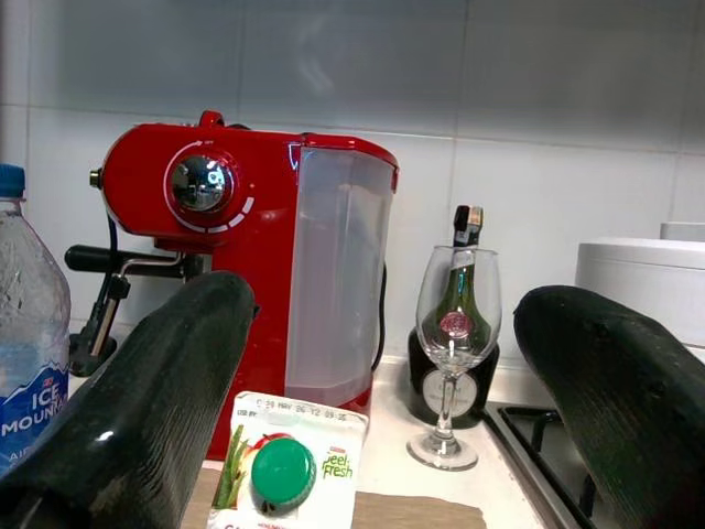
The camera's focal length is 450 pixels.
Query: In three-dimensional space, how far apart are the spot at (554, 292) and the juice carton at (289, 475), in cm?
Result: 16.1 cm
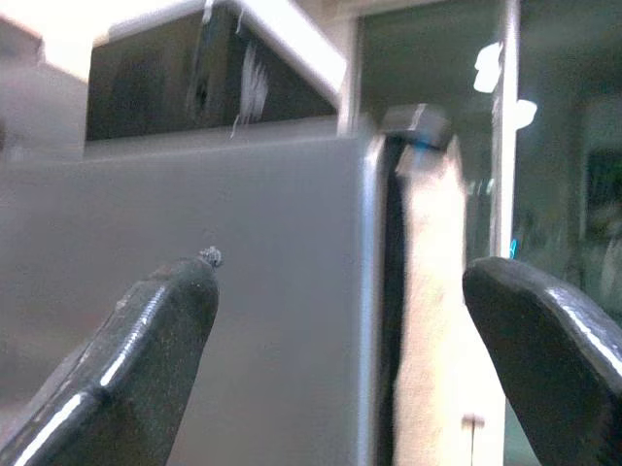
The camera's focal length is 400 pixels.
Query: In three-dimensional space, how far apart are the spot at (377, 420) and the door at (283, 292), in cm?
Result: 9.1 cm
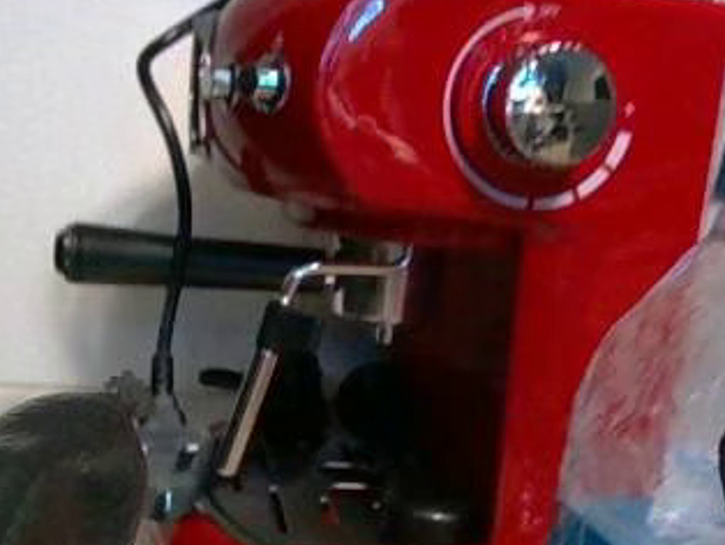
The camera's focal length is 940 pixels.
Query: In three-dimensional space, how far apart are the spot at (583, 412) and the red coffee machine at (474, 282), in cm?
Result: 24.1 cm
